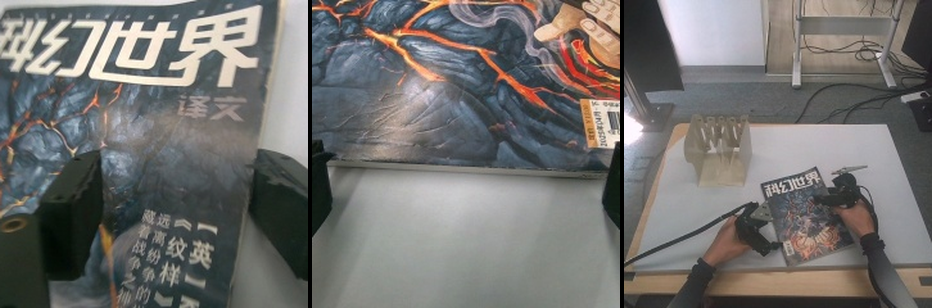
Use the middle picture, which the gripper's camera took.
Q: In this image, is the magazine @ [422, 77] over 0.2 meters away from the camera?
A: Nope
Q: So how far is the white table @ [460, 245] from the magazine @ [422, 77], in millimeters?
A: Around 67 millimeters
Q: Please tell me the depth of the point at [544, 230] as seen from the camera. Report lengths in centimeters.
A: Around 10.7 centimeters
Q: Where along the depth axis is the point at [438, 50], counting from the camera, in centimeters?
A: Around 12.0 centimeters
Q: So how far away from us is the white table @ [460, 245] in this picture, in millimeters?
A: Around 102 millimeters
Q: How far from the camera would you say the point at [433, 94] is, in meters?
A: Around 0.108 meters
